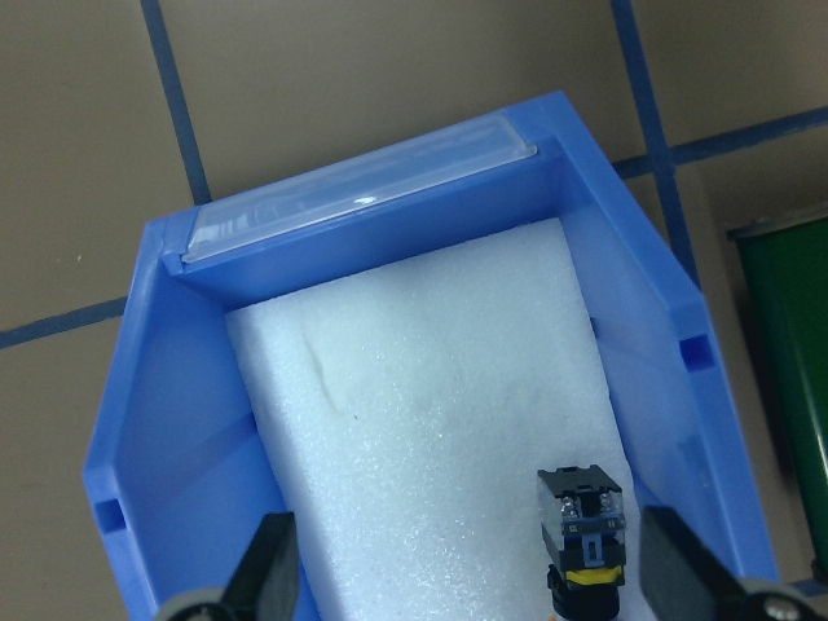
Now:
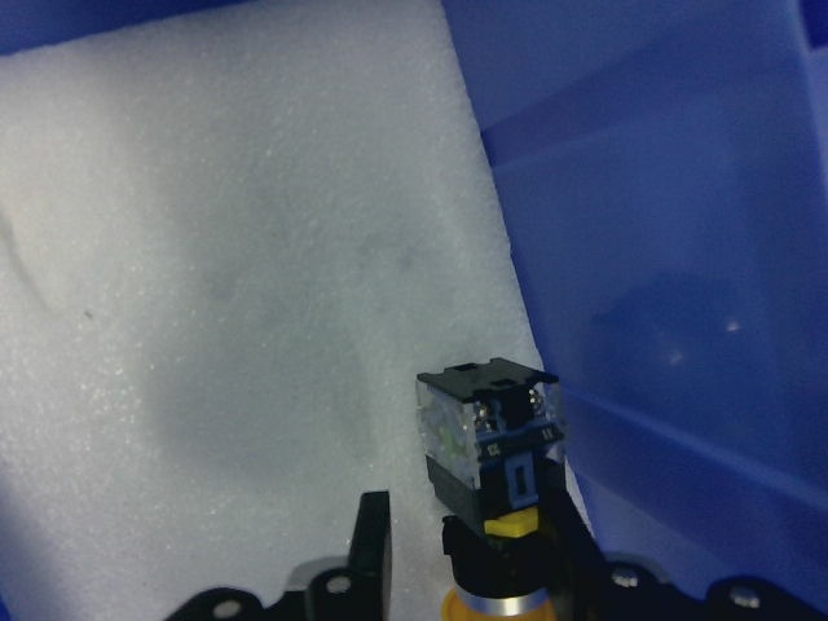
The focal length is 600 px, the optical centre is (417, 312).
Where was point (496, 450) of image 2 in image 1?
[574, 529]
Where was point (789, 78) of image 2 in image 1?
[681, 381]
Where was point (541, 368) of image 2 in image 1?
[628, 474]
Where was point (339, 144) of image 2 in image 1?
[497, 326]
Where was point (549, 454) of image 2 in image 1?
[615, 536]
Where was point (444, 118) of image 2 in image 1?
[564, 309]
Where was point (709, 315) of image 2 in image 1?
[681, 476]
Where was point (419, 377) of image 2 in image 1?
[539, 472]
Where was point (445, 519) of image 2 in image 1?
[550, 566]
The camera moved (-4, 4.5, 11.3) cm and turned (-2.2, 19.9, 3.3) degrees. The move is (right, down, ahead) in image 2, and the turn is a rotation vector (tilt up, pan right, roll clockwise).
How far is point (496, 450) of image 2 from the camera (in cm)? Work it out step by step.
Same point in image 1: (574, 529)
Lens distortion: small
Without the rotation = (574, 529) rotated by (2.2, -19.9, -3.3) degrees = (372, 494)
Shift in x = 372 - 496 = -124 px
Pixels from centre = 372 - 417 = -45 px
Depth = (focal length · move right - pixels from centre · move ahead) / shift = (600 · (-4) - (-45) · 11.3) / (-124) = (-2400 - (-508.5)) / (-124) = -1891.5 / (-124) = 15.3 cm
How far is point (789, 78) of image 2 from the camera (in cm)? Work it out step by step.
Same point in image 1: (681, 381)
Lens distortion: small
Without the rotation = (681, 381) rotated by (2.2, -19.9, -3.3) degrees = (460, 345)
Shift in x = 460 - 789 = -329 px
Pixels from centre = 460 - 417 = 43 px
Depth = (focal length · move right - pixels from centre · move ahead) / shift = (600 · (-4) - 43 · 11.3) / (-329) = (-2400 - 485.9) / (-329) = -2885.9 / (-329) = 8.8 cm
